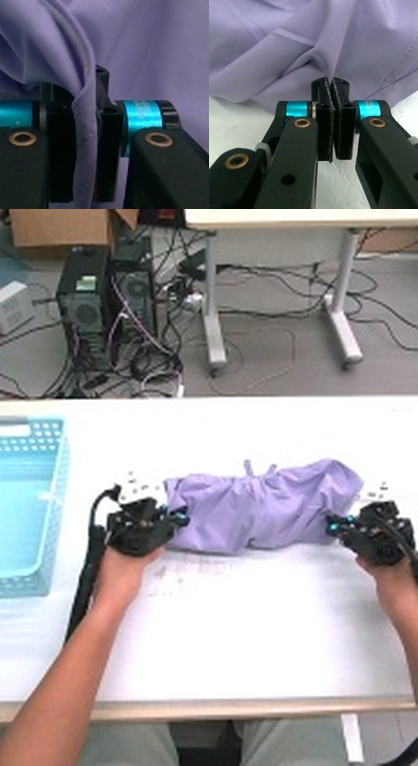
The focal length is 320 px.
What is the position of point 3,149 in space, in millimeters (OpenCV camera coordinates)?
(-23, 10, 70)

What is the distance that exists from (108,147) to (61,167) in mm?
14

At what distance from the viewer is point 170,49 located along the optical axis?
0.17m

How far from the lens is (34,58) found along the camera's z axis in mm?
94

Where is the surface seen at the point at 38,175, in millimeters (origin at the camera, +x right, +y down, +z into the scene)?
(-13, 14, 63)

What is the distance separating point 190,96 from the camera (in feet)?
0.54

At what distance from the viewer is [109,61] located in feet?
0.52

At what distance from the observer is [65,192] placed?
9.1 centimetres

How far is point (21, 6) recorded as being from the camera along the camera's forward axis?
0.294ft

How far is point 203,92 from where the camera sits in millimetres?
168

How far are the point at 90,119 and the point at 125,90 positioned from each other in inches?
3.10

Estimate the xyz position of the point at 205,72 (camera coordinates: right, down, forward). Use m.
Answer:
(0.049, -0.016, 0.172)

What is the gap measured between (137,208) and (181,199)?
0.068ft

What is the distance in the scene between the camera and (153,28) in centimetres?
17.3

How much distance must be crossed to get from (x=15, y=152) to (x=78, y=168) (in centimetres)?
2.4

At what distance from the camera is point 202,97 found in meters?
0.17
